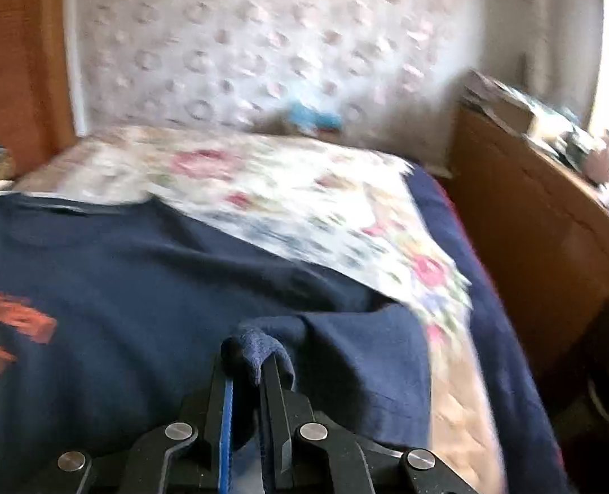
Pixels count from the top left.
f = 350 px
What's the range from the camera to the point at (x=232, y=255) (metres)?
0.338 metres
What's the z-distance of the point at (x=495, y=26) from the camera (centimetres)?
157.6 centimetres
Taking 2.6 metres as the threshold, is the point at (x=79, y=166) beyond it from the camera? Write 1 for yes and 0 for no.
0
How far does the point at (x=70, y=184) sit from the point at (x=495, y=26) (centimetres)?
222.5 centimetres
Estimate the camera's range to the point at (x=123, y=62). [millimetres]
1772 millimetres
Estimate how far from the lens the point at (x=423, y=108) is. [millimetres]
1894 millimetres
